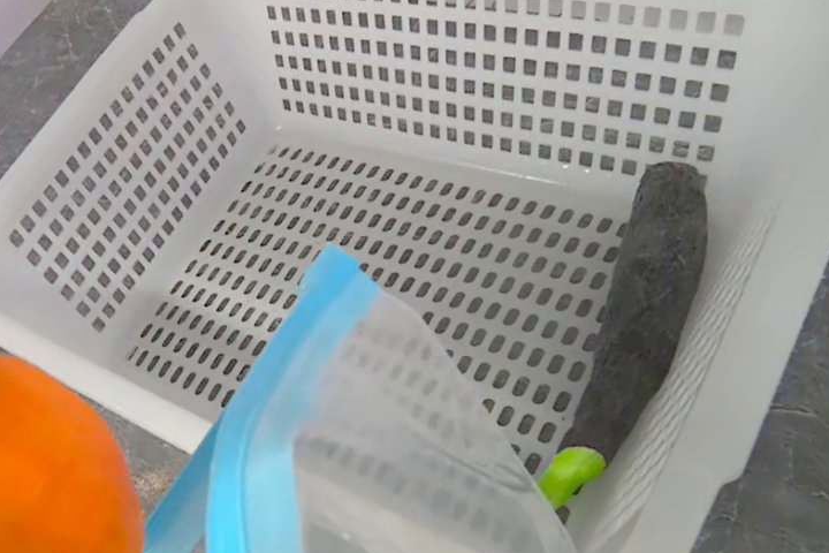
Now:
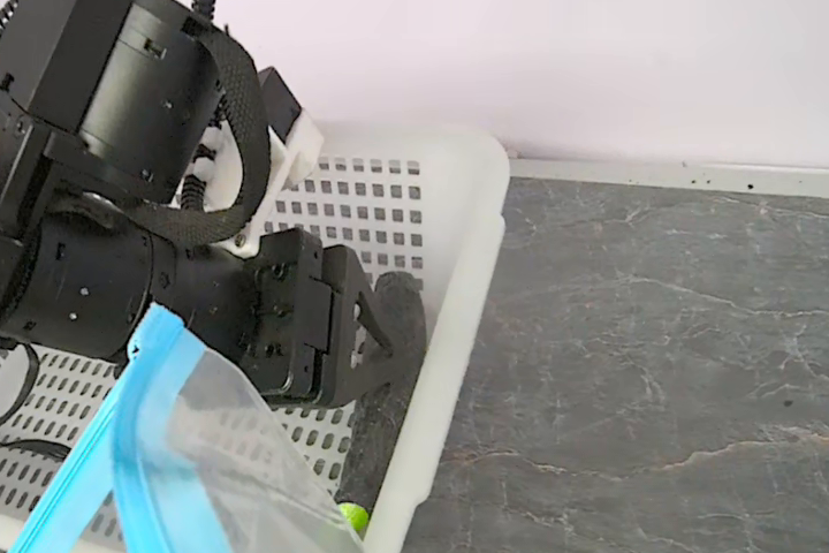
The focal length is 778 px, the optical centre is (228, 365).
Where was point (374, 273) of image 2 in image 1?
[642, 163]
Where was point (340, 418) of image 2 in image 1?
[576, 340]
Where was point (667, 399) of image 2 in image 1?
out of view
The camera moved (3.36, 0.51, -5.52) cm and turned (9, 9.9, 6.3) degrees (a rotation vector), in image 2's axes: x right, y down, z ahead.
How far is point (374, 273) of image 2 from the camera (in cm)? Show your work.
Match in image 1: (642, 163)
Lens distortion: small, but non-square pixels can throw off triangulation
Depth ≈ 46.1 cm
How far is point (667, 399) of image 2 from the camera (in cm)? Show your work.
Match in image 1: out of view, so can't triangulate
Depth ≈ 39.1 cm
